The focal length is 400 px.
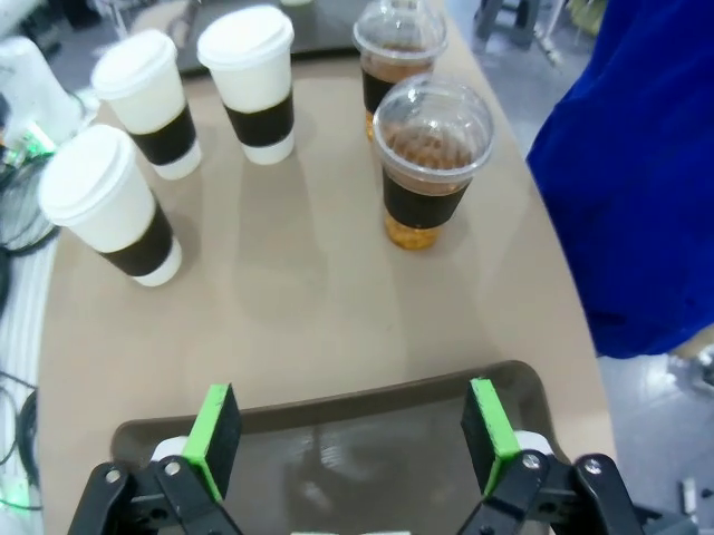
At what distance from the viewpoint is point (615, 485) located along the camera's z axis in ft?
0.241

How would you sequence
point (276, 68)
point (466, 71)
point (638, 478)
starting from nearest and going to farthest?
point (276, 68)
point (466, 71)
point (638, 478)

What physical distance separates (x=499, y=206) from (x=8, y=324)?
779 millimetres

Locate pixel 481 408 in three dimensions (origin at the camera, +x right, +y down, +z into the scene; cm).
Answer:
(3.7, 3.9, 11.4)

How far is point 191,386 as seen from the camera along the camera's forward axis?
1.132ft

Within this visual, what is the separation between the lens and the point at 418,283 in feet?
1.284

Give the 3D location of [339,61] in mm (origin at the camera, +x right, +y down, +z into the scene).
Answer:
(-26, -316, 530)

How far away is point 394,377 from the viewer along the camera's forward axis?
0.353 metres

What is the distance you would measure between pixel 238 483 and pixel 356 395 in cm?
13.1

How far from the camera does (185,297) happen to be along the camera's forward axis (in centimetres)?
38.1

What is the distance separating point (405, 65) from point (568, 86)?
6.662ft

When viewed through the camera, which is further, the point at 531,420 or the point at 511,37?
the point at 511,37

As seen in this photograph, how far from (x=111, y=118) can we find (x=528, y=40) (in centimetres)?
224.5

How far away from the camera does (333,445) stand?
32.5 cm

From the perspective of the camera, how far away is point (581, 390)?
34.7 cm

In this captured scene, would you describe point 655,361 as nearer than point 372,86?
No

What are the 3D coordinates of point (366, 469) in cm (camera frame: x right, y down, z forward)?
(0.7, 16.1, 31.7)

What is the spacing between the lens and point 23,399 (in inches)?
17.88

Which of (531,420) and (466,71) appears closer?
(531,420)

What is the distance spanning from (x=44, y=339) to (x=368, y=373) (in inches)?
14.39

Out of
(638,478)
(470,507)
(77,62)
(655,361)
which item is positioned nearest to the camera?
(470,507)

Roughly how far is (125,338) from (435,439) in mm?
315

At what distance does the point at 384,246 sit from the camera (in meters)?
0.407
